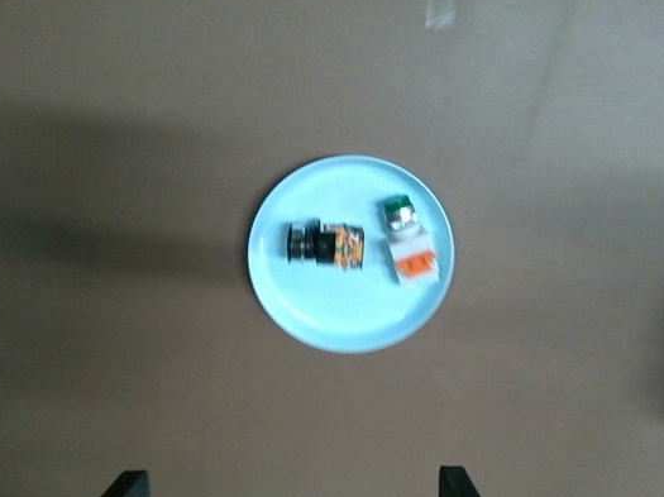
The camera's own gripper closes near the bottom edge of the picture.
Prompt: Under 22 centimeters from my fingertips to the blue plate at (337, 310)?
Response: no

